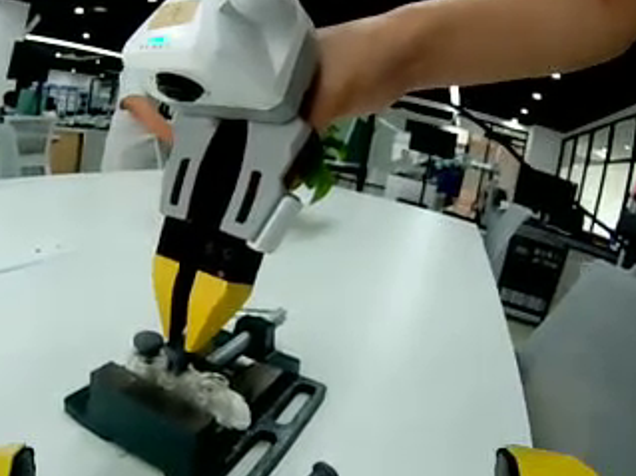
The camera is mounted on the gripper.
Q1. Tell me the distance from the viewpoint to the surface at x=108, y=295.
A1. 42.3 centimeters.

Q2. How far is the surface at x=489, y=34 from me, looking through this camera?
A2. 21.2 centimeters.

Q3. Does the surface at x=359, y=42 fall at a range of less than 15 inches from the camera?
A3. Yes.

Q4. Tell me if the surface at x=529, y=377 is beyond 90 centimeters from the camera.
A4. No.

